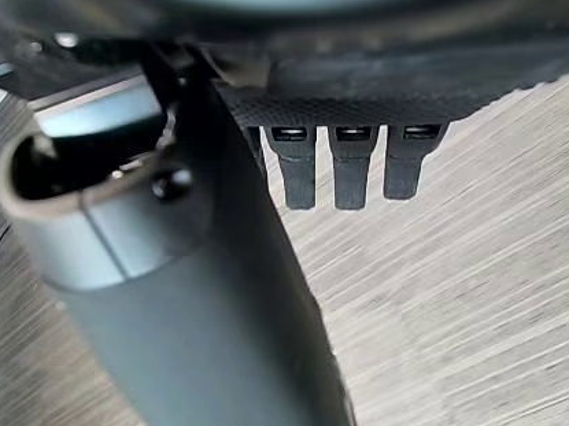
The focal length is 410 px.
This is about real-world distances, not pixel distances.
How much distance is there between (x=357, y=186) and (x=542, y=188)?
57.0 cm

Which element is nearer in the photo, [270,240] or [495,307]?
[270,240]

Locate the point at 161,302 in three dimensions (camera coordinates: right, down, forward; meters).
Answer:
(-0.017, 0.013, 0.059)

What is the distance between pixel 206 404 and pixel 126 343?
0.054 ft

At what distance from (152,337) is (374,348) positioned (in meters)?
0.684

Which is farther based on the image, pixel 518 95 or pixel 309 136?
pixel 518 95

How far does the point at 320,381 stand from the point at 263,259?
2.8 cm

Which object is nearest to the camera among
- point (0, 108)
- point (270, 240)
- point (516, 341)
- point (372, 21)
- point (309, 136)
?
point (372, 21)

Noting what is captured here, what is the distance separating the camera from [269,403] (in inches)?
2.74

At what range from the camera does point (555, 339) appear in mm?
540

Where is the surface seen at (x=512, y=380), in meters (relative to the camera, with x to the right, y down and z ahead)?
(0.327, 0.241, 0.556)

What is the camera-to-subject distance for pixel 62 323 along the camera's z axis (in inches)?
49.05

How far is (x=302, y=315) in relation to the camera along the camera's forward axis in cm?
7.5

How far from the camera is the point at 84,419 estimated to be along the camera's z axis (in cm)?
107.4

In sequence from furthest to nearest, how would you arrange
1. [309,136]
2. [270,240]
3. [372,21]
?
[309,136] > [270,240] > [372,21]

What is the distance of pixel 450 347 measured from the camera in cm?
61.7

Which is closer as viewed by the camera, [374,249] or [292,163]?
[292,163]

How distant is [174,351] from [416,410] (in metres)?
0.667

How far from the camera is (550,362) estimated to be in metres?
0.536

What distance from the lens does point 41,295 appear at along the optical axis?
4.434 feet

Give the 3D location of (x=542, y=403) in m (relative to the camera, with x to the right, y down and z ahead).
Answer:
(0.355, 0.263, 0.527)

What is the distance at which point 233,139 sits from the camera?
68 millimetres
